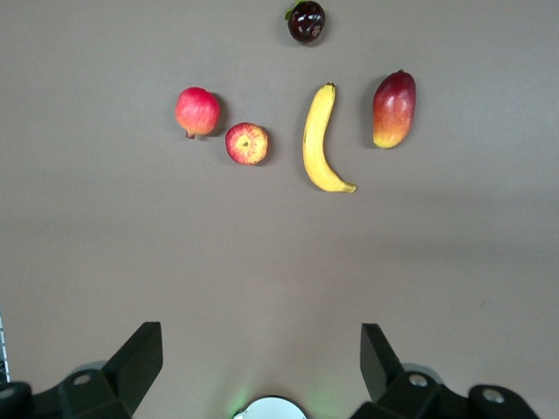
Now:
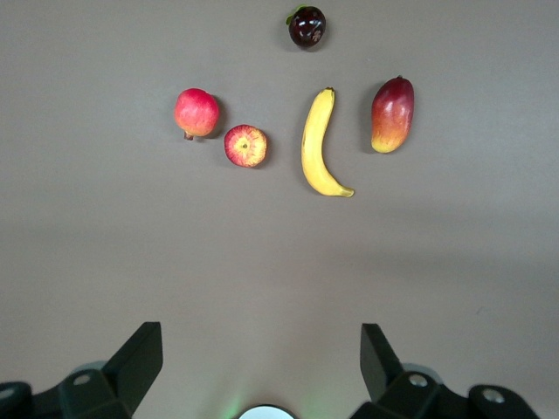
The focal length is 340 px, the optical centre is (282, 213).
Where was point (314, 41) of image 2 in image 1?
[314, 36]
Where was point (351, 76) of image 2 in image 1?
[352, 71]
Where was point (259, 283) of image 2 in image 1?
[263, 278]
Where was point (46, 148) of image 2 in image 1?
[51, 149]
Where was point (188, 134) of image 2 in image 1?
[189, 133]
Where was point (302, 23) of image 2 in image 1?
[301, 18]
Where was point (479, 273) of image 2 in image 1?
[483, 267]
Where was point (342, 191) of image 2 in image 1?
[344, 187]
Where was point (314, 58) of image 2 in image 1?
[314, 53]
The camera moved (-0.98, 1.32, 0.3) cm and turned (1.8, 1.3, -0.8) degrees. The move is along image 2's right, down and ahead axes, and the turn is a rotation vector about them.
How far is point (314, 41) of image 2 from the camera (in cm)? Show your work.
Match in image 1: (314, 36)
Lens distortion: small
Without the rotation = (314, 36) rotated by (-1.8, -1.3, 0.8) degrees = (308, 50)
Shift in y = 50 - 41 = 9 px, too small to triangulate
Estimated depth ~ 55.6 cm
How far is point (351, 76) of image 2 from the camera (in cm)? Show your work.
Match in image 1: (352, 71)
Lens distortion: small
Without the rotation = (352, 71) rotated by (-1.8, -1.3, 0.8) degrees = (345, 85)
Shift in y = 85 - 76 = 9 px, too small to triangulate
Estimated depth ~ 59.1 cm
